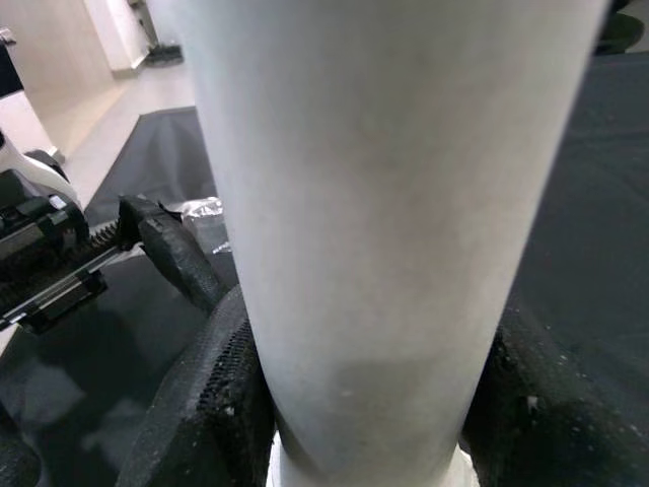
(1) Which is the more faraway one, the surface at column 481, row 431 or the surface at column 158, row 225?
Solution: surface at column 158, row 225
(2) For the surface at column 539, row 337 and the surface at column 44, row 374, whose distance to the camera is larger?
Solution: surface at column 44, row 374
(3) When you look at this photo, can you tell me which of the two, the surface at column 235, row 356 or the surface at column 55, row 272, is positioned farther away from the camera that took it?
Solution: surface at column 55, row 272
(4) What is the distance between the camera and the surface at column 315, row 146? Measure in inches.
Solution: 1.8
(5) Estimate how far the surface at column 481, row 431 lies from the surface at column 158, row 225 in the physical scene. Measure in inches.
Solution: 6.1
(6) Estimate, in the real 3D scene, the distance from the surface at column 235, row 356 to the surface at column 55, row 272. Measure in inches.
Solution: 5.9
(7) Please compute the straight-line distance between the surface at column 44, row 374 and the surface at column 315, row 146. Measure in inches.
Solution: 8.3
